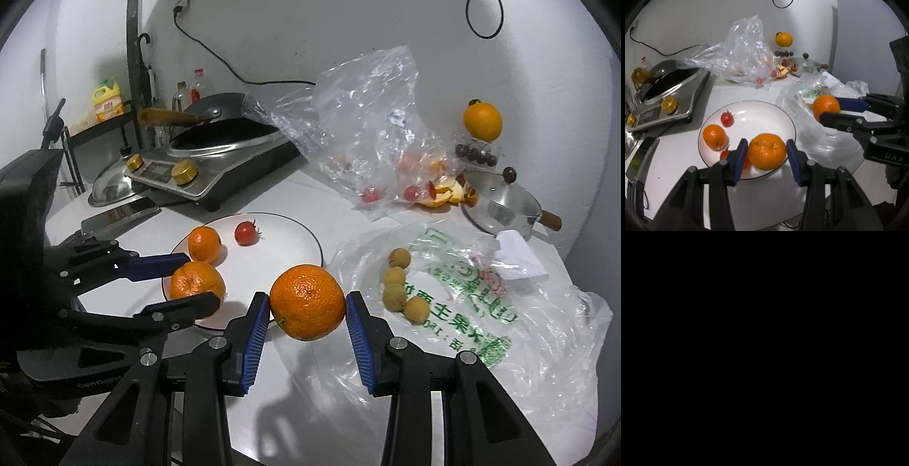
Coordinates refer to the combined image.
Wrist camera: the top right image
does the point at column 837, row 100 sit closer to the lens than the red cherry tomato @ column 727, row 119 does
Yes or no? yes
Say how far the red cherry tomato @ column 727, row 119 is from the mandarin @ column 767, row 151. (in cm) Looks like 13.6 cm.
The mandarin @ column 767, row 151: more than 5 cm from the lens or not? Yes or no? yes
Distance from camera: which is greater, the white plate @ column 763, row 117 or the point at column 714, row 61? Farther: the point at column 714, row 61
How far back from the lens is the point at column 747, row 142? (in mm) Depth: 116 mm.
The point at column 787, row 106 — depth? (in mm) Close to 239 mm.
